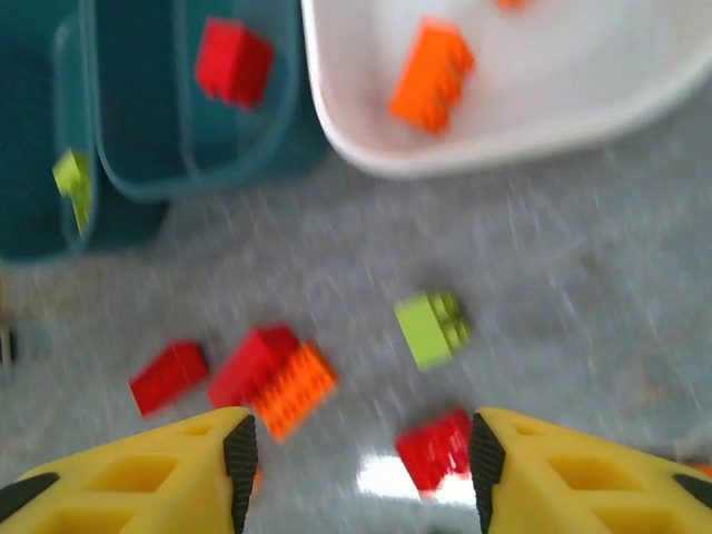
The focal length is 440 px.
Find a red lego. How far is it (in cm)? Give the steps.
Location: (234, 66)
Opposite edges: (224, 101), (243, 25)
Size in the image = √((243 - 224)² + (101 - 25)²) = 78 px
Physical size ≈ 4.6 cm
Distance = focal length × physical size / size in the image = 440 × 4.6 / 78 = 25.9 cm
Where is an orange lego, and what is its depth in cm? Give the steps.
Location: (441, 61)
Opposite edges: (417, 126), (454, 27)
Size in the image = √((454 - 417)² + (126 - 27)²) = 106 px
Physical size ≈ 4.8 cm
Distance = focal length × physical size / size in the image = 440 × 4.8 / 106 = 19.9 cm
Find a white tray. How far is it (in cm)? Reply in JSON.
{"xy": [574, 72], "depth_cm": 20.7}
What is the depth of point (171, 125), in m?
0.32
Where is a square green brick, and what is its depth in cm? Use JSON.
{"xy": [434, 325], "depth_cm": 21.3}
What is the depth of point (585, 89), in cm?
20.4
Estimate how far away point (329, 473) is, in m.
0.28
